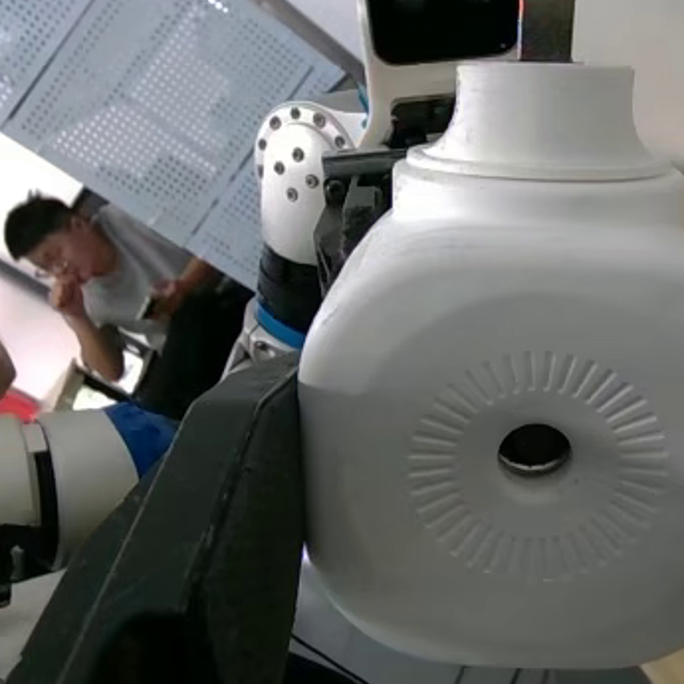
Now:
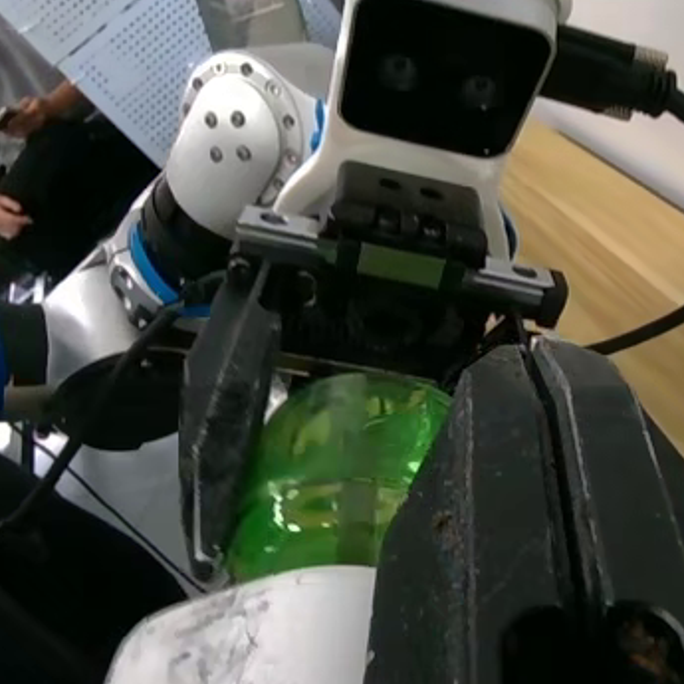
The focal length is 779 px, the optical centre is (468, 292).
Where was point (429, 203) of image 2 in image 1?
moved
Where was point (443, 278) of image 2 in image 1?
moved
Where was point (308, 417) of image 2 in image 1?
moved
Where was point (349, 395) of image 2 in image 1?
moved
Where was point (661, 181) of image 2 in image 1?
out of view
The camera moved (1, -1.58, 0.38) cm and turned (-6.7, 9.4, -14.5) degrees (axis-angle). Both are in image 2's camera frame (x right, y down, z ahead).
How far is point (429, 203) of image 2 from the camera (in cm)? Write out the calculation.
Match in image 1: it moved, so can't triangulate
Estimated depth ≈ 18.5 cm
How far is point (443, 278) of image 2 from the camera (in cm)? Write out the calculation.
Match in image 1: it moved, so can't triangulate
Estimated depth ≈ 18.1 cm
